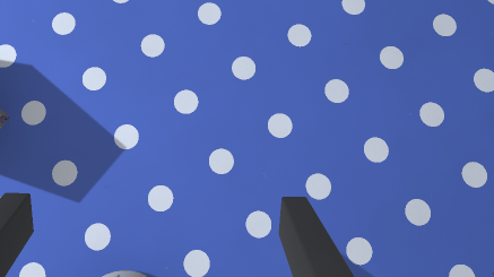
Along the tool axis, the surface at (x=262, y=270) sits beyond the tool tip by 7 centimetres.
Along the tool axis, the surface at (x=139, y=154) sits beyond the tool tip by 10 centimetres.
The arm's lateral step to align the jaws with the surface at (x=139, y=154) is 2 centimetres left.
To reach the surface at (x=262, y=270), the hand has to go right.
